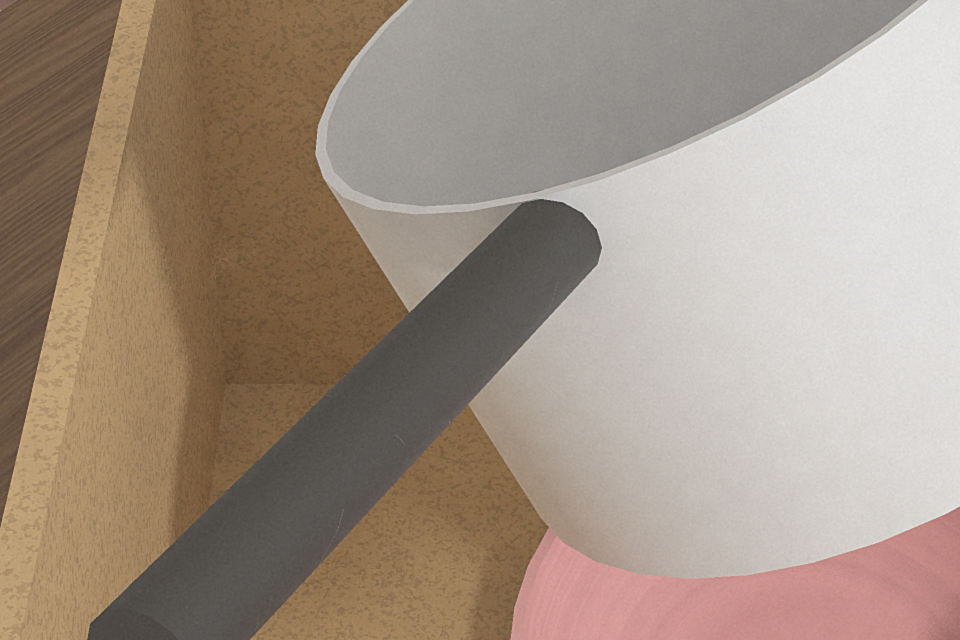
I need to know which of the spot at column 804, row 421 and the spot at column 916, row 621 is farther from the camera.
spot at column 916, row 621
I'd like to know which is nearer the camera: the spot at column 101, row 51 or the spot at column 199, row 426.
spot at column 199, row 426
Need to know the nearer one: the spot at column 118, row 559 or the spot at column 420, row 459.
spot at column 118, row 559
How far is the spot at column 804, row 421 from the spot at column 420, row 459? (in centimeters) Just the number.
36.4
